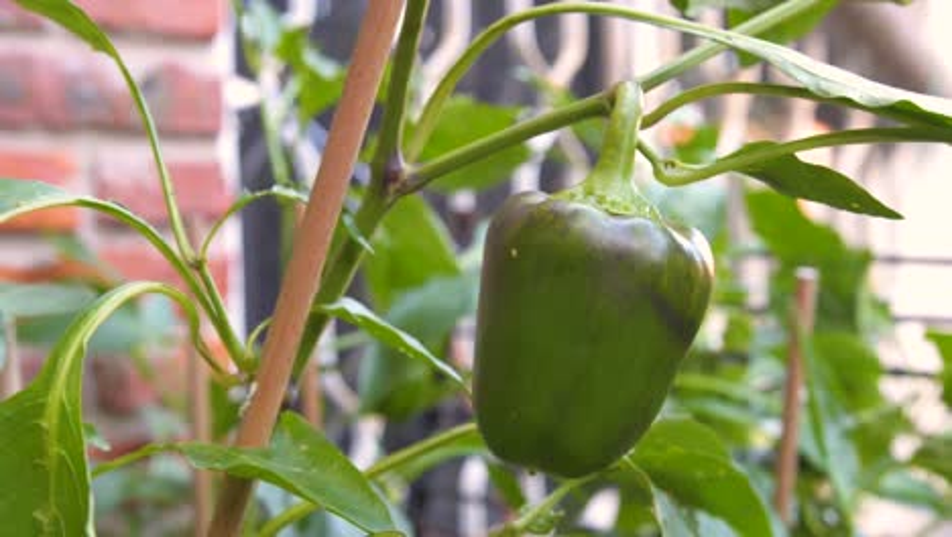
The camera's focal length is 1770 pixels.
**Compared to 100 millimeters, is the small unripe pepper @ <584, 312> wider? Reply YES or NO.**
NO

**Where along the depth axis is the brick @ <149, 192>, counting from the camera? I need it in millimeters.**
Depth: 1285 millimeters.

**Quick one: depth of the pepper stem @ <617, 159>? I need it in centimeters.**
Roughly 52.4 centimeters.

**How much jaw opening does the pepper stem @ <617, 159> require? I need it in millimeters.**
Close to 10 millimeters.

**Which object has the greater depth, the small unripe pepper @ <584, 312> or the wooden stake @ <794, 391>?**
It's the wooden stake.

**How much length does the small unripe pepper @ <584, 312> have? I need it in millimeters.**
Around 113 millimeters, longest side.

